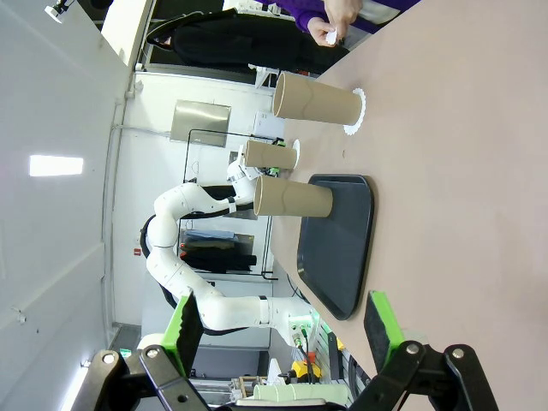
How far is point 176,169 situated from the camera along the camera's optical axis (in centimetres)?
404.6

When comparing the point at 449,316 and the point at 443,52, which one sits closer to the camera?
the point at 449,316

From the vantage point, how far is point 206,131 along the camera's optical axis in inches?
161.24

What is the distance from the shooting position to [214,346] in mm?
4325

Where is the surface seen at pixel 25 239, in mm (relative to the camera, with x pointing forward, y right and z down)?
(1799, -1935, 199)

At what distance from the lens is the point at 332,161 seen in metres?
0.682

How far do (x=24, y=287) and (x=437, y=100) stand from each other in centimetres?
267.8

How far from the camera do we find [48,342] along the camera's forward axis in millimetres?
2071

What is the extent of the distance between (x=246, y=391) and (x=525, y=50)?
3.461 m

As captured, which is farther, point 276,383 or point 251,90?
point 251,90

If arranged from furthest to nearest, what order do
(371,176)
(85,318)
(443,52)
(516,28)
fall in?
(85,318) > (371,176) > (443,52) > (516,28)

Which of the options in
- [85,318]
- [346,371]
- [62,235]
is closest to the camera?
[346,371]

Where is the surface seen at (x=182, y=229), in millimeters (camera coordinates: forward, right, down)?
(4151, -1336, 231)

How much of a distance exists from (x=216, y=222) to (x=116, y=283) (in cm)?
173.0

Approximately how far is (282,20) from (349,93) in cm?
191.6

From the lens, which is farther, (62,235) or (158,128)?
(158,128)

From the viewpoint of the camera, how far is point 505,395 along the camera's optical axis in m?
0.196

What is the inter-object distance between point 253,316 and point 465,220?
2.750 feet

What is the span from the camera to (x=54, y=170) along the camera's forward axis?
2200 mm

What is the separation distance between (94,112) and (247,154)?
9.489ft

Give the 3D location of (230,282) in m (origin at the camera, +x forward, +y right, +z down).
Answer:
(4.358, -0.702, 1.003)

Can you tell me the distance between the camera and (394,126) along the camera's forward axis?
0.446 meters

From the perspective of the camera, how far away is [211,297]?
97.8 centimetres
